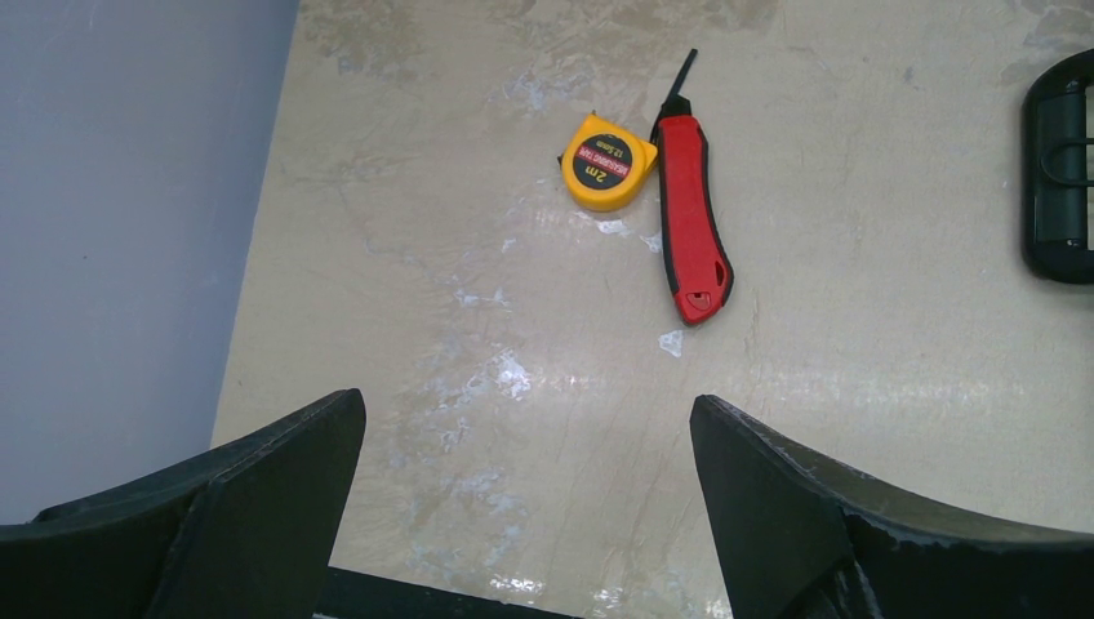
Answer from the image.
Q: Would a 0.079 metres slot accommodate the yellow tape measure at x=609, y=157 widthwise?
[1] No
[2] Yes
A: [2] Yes
